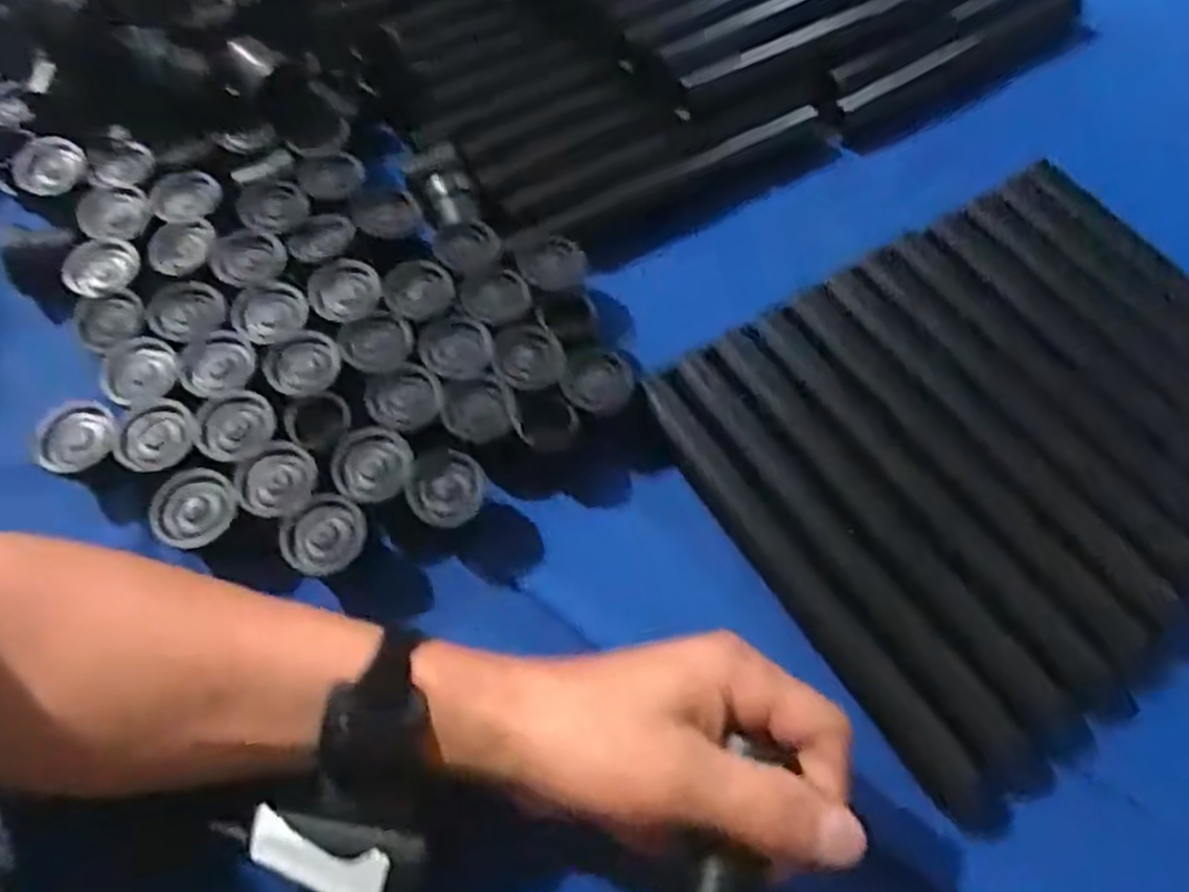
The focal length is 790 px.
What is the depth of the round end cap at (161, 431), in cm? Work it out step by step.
Opposite edges: (118, 434), (199, 434)
Real span ≈ 3.8 cm
Span in pixels = 199 − 118 = 81 px
Depth = focal length × real span ÷ span in pixels = 790 × 3.8 ÷ 81 = 37.1 cm
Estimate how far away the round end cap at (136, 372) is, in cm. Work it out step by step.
Opposite edges: (101, 374), (181, 374)
Real span ≈ 3.9 cm
Span in pixels = 181 − 101 = 80 px
Depth = focal length × real span ÷ span in pixels = 790 × 3.9 ÷ 80 = 38.5 cm
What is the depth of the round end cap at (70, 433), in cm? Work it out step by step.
Opposite edges: (34, 438), (117, 438)
Real span ≈ 3.9 cm
Span in pixels = 117 − 34 = 83 px
Depth = focal length × real span ÷ span in pixels = 790 × 3.9 ÷ 83 = 37.1 cm
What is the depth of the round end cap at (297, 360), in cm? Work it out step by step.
Opposite edges: (261, 364), (342, 364)
Real span ≈ 4.0 cm
Span in pixels = 342 − 261 = 81 px
Depth = focal length × real span ÷ span in pixels = 790 × 4.0 ÷ 81 = 39.0 cm
